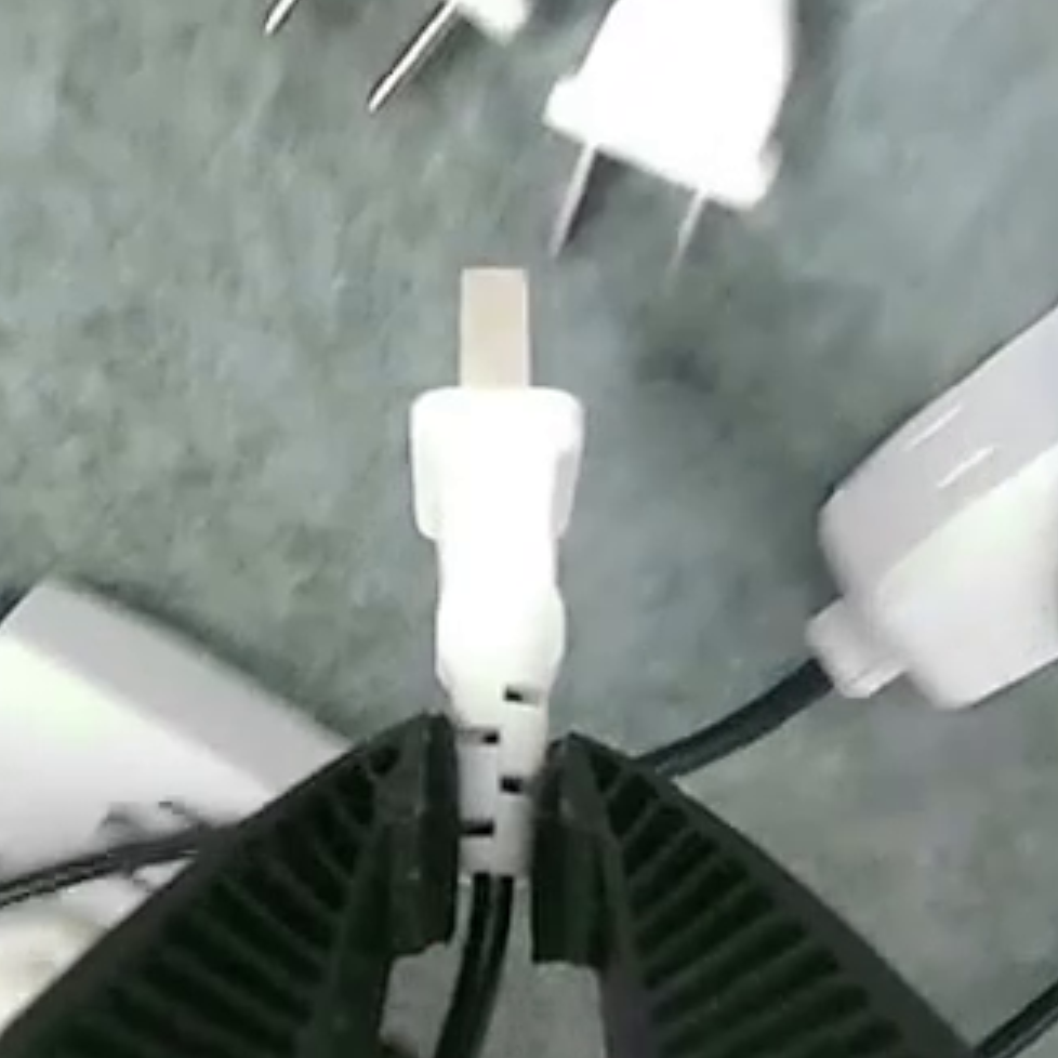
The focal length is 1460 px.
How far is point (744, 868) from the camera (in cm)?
11.4
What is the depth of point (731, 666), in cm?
18.6
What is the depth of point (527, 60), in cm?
15.6
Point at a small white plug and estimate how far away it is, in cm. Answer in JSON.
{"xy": [491, 436], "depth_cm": 12.4}
